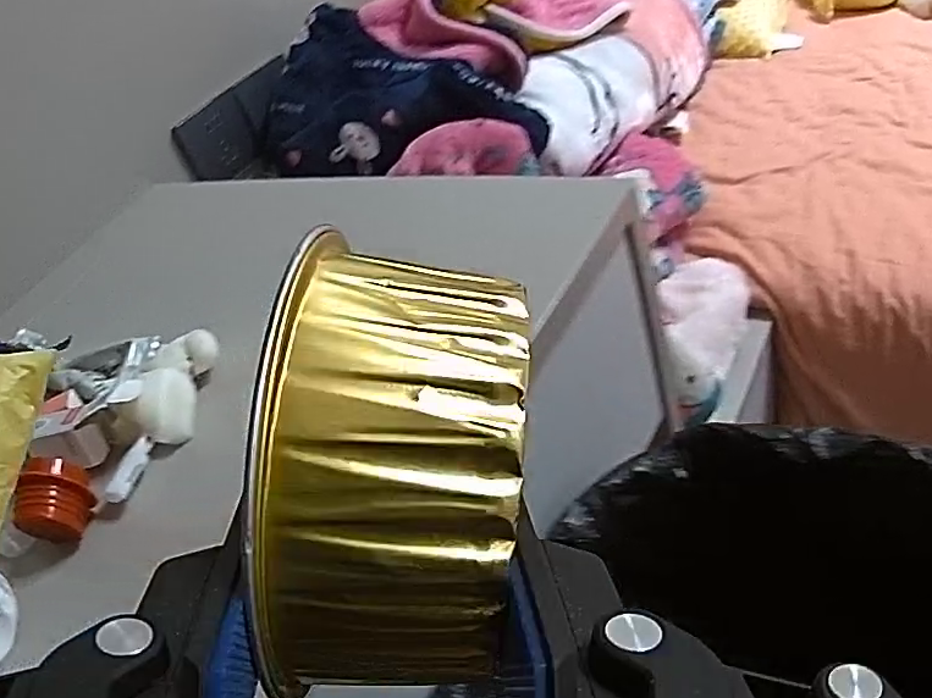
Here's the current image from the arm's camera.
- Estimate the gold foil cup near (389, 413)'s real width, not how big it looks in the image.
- around 0.035 m
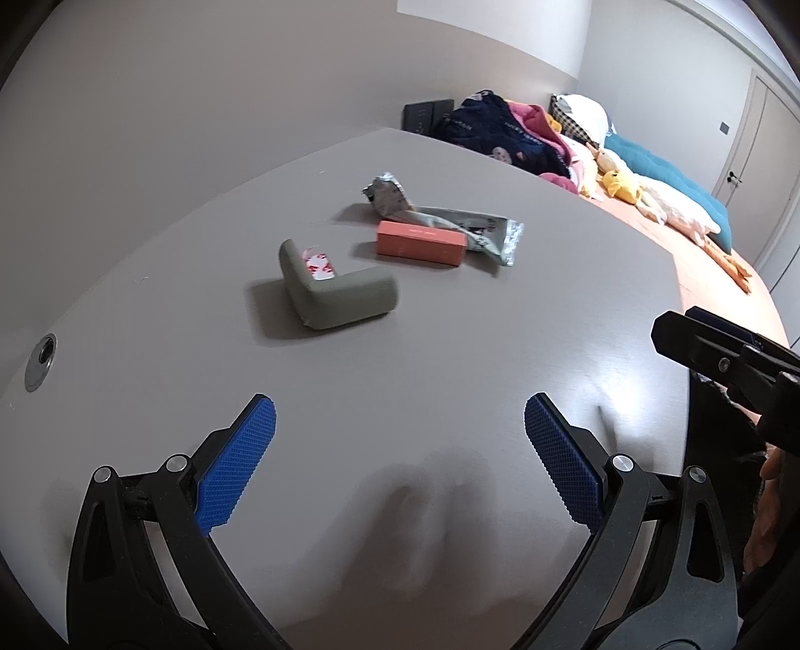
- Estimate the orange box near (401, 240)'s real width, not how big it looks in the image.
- around 0.025 m
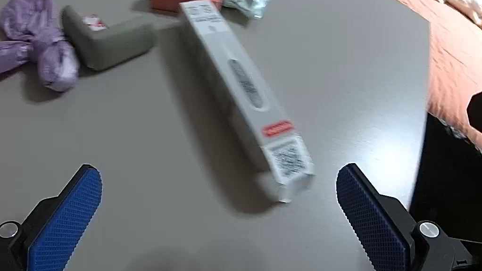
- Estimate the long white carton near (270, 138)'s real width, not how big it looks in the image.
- around 0.034 m
